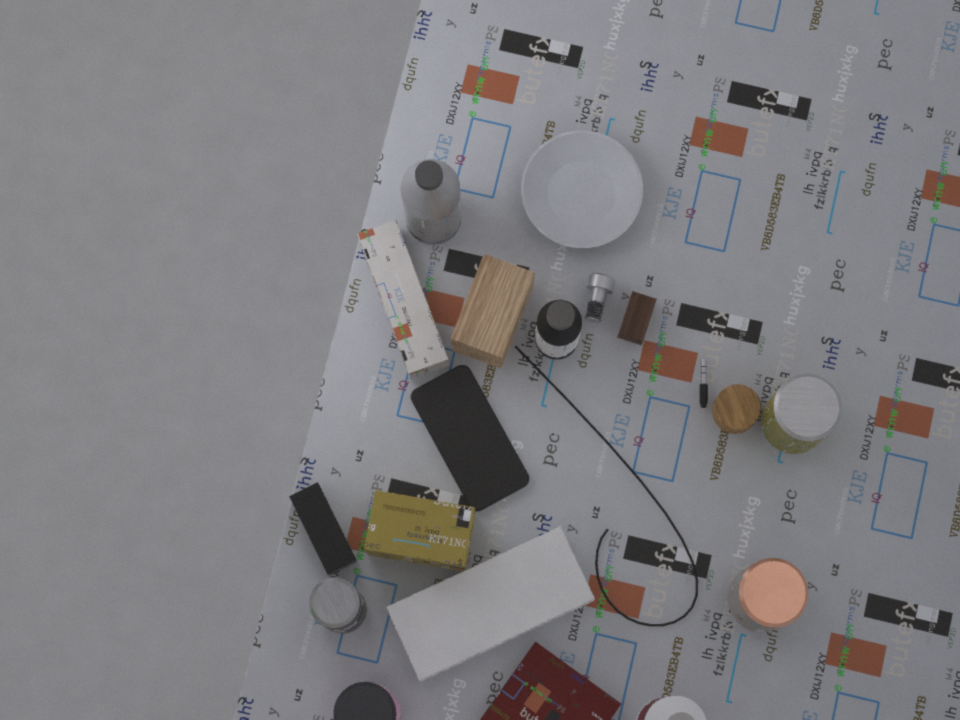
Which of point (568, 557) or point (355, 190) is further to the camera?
point (355, 190)

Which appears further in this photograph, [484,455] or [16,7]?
[16,7]

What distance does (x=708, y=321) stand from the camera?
7.287 feet

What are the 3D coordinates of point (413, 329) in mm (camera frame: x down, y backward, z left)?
(-34, -2180, 75)

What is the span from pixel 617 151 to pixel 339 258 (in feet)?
3.034

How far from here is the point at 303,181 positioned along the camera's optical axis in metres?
3.101

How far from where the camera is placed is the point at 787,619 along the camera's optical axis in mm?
2048

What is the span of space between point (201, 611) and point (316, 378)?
402mm

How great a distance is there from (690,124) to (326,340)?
0.958 metres

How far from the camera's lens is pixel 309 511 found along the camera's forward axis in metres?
2.156

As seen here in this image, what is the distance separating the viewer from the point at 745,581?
2056 mm

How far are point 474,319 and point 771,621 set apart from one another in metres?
0.463

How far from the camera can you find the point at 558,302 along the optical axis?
2.090 meters

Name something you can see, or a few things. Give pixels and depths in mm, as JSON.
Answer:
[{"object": "bolt", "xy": [598, 295], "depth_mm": 2202}, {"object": "cylinder", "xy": [736, 409], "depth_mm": 2168}]

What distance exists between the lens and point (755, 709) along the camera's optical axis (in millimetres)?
2139

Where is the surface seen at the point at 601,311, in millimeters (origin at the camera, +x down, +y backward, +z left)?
(-55, -2204, -139)

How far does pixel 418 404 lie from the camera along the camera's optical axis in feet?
7.206
